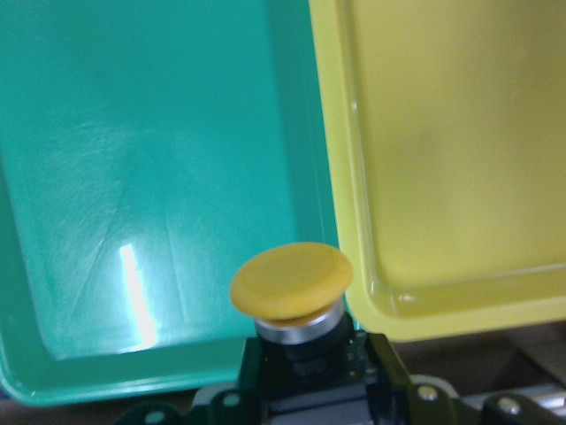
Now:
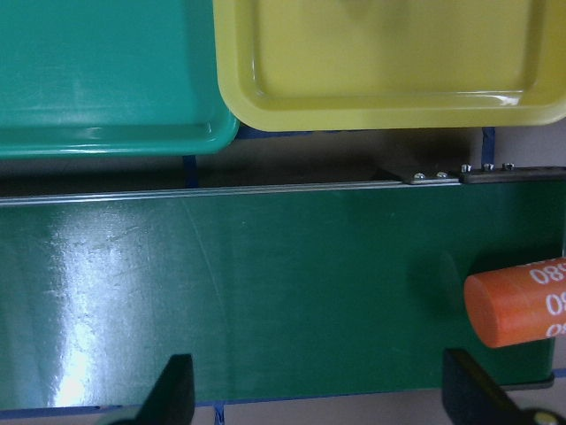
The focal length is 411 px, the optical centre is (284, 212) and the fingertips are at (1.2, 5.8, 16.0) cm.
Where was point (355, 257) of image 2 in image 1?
out of view
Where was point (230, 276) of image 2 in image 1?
out of view
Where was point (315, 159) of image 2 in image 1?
[445, 346]
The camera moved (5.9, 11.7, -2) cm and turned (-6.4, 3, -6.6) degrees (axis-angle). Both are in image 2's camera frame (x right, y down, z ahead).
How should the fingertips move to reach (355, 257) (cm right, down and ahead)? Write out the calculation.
Match in image 1: out of view, so can't triangulate
Depth ≈ 27.2 cm
Right of the camera = (x - centre x) × depth / focal length = (355 - 284) × 27.2 / 411 = 4.7 cm
Down from the camera = (y - centre y) × depth / focal length = (257 - 212) × 27.2 / 411 = 3.0 cm
From the fingertips = (right, down, depth) - fingertips = (4.7, 3.0, 27.2) - (1.2, 5.8, 16.0) = (3.5, -2.8, 11.2) cm
Is that point where the fingertips would close? no
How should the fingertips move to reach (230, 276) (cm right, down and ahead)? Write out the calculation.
Match in image 1: out of view, so can't triangulate
Depth ≈ 27.3 cm
Right of the camera = (x - centre x) × depth / focal length = (230 - 284) × 27.3 / 411 = -3.6 cm
Down from the camera = (y - centre y) × depth / focal length = (276 - 212) × 27.3 / 411 = 4.3 cm
From the fingertips = (right, down, depth) - fingertips = (-3.6, 4.3, 27.3) - (1.2, 5.8, 16.0) = (-4.8, -1.5, 11.3) cm
Is that point where the fingertips would close? no
